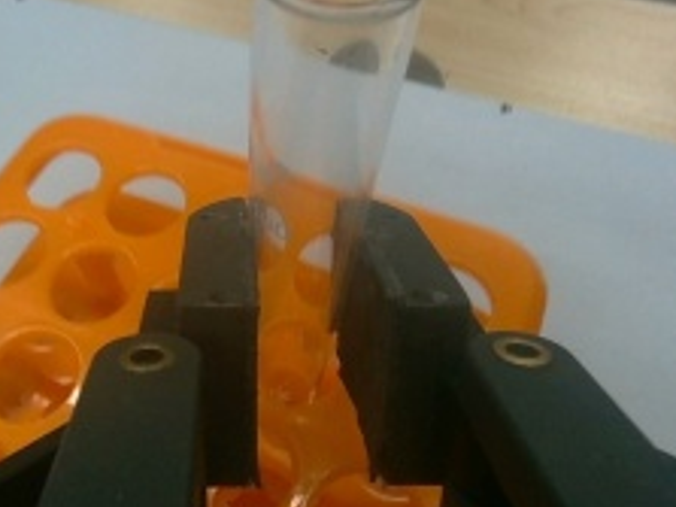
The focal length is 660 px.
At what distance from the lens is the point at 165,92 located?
232 mm

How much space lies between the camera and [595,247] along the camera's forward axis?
0.200 m

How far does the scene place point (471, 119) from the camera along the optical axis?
22.6 centimetres

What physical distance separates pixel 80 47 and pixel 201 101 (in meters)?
0.060

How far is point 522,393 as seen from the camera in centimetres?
7.1

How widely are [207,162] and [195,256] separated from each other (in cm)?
6.9

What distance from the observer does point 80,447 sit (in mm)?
58

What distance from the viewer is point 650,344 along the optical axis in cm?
18.3

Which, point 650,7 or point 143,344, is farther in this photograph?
point 650,7

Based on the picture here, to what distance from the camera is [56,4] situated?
10.29 inches

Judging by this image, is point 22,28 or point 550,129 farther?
point 22,28

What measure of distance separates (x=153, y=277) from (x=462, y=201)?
10.8 cm

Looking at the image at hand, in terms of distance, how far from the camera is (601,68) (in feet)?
0.888

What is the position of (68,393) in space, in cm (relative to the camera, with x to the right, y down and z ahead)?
(-5.1, 2.6, 11.9)

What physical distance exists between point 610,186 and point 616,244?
21 millimetres

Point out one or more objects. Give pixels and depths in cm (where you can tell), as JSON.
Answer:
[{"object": "clear glass test tube", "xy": [334, 68]}, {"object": "orange rack", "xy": [46, 277], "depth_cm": 13.1}]

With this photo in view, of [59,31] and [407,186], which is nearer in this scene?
[407,186]

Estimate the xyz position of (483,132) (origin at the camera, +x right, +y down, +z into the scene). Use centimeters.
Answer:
(4.6, -3.9, 22.3)
